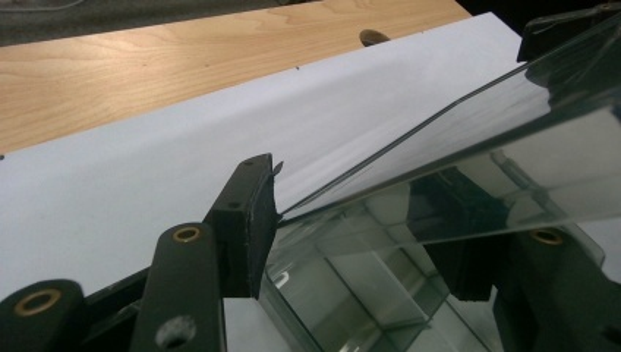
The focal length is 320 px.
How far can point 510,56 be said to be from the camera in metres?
0.42

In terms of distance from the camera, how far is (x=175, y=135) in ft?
0.66

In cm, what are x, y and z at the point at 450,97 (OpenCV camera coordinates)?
(14.4, -8.1, 32.7)

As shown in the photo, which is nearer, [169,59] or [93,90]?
[93,90]

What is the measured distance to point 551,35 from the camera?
19.3 centimetres

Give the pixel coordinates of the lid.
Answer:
(498, 132)

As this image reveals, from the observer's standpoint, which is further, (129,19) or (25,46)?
(129,19)

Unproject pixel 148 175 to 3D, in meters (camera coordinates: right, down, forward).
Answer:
(-0.094, -0.001, 0.183)

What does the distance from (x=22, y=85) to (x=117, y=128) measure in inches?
3.13

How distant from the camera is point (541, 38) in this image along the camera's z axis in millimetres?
194

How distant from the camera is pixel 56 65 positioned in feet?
0.73

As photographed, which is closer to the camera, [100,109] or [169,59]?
[100,109]

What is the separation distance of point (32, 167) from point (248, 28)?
0.22m

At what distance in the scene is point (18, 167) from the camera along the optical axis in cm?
16.2

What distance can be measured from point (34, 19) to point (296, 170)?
1.33 m

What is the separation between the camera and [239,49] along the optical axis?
29.3 centimetres

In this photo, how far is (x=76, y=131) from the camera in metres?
0.20

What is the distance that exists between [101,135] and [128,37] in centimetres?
11.7
